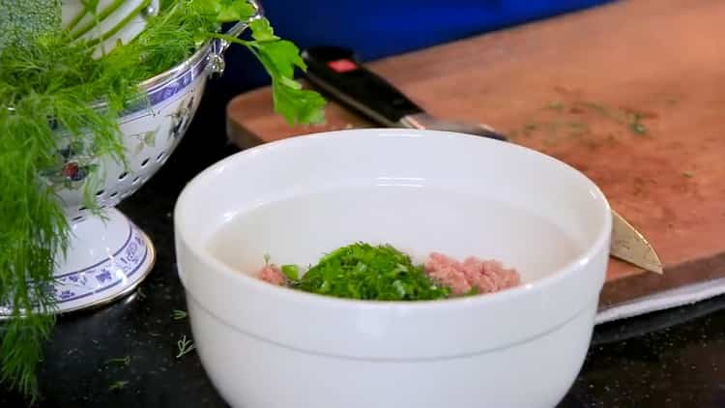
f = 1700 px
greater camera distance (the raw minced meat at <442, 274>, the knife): The knife.
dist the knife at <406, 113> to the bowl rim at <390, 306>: 34.6 cm.
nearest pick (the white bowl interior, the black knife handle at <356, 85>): The white bowl interior.
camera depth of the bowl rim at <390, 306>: 72.1 cm.
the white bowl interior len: 21.5 cm.
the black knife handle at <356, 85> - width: 2.7 cm.
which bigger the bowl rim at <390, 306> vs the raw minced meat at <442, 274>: The bowl rim.
